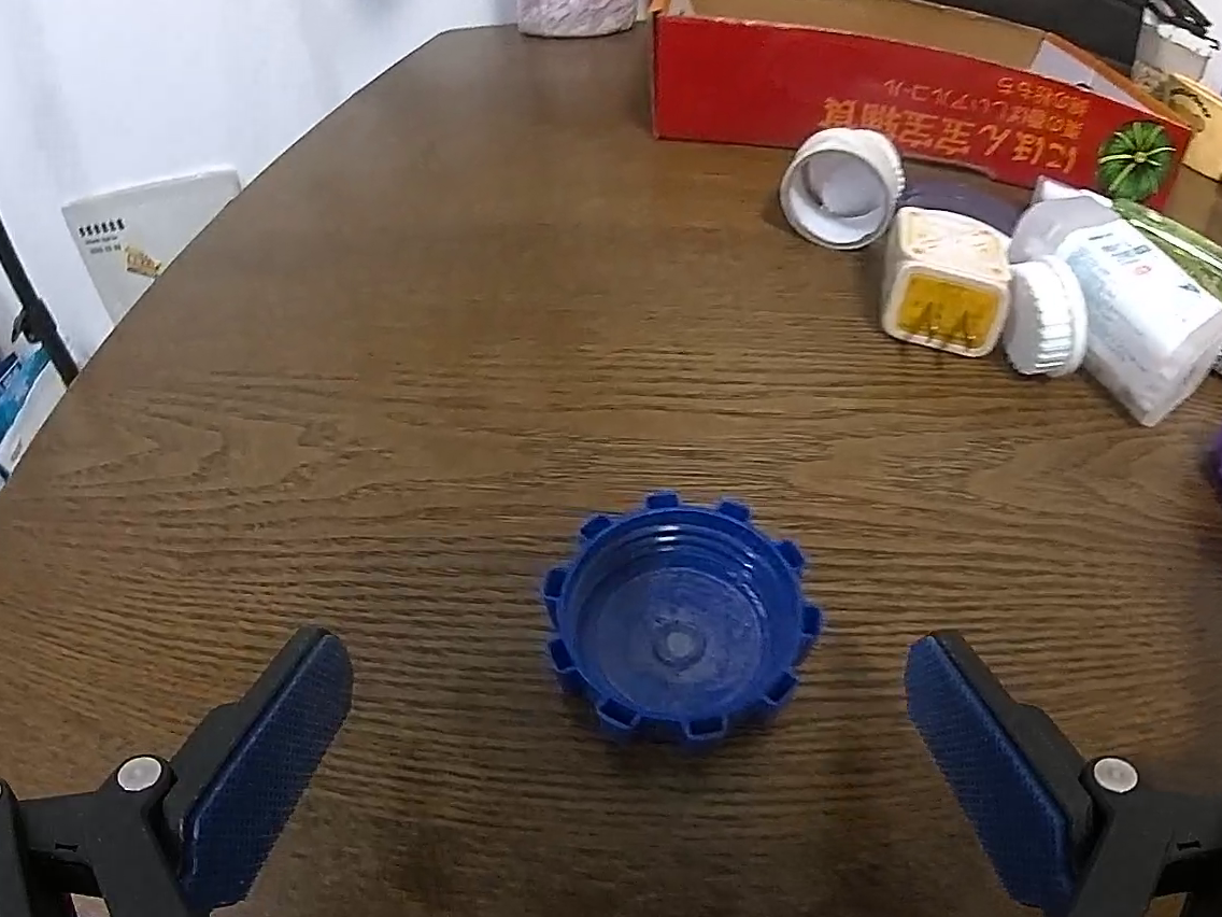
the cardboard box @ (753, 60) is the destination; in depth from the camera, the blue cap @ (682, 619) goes farther
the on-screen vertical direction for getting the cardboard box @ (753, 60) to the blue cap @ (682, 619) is down
